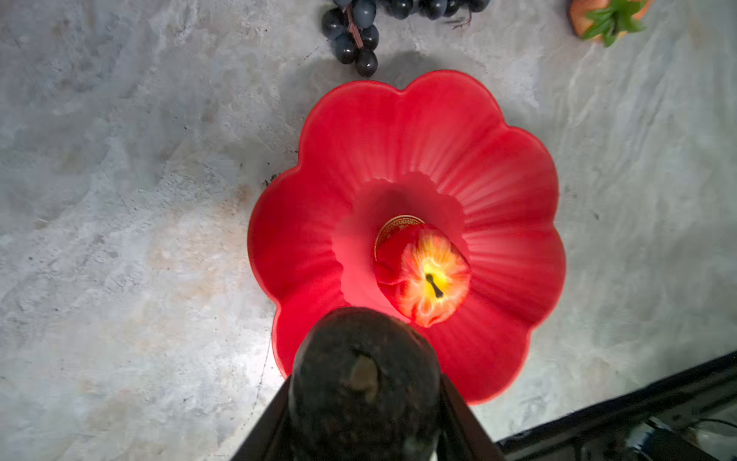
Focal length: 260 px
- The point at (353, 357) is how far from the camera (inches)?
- ~2.8 in
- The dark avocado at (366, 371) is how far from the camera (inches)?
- ~2.7 in
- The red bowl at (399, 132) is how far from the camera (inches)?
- ~8.2 in
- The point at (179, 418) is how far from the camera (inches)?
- ~8.5 in
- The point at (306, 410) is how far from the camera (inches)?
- ~2.7 in
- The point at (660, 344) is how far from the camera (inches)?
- ~13.0 in
